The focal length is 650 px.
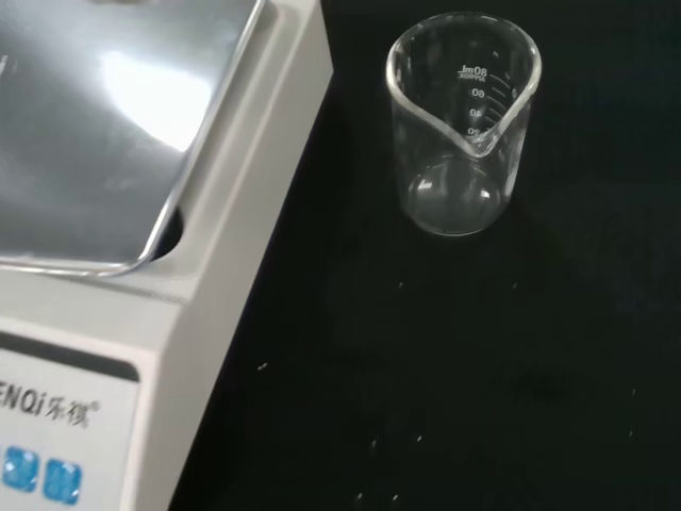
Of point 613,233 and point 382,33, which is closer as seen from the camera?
point 613,233

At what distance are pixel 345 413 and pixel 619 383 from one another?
4.07 inches

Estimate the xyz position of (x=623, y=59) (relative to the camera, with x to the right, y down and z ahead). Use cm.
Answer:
(13.7, -9.7, 32.2)

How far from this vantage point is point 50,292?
0.221 meters

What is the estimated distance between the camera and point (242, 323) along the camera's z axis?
0.895 feet

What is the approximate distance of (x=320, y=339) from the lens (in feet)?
0.873

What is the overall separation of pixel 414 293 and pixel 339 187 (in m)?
0.064

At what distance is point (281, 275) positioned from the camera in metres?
0.282

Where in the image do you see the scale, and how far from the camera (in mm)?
[129,214], 217 mm

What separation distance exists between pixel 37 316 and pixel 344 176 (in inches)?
5.74

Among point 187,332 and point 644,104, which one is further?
point 644,104

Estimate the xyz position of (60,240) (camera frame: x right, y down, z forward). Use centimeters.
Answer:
(-9.3, -0.5, 21.5)

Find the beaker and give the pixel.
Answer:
(462,121)

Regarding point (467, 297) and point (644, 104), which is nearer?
point (467, 297)

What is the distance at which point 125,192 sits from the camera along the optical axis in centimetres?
22.2

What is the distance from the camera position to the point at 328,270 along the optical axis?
28.1cm

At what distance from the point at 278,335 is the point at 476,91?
0.130m

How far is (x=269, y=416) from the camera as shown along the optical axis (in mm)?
252

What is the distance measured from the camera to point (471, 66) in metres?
0.259
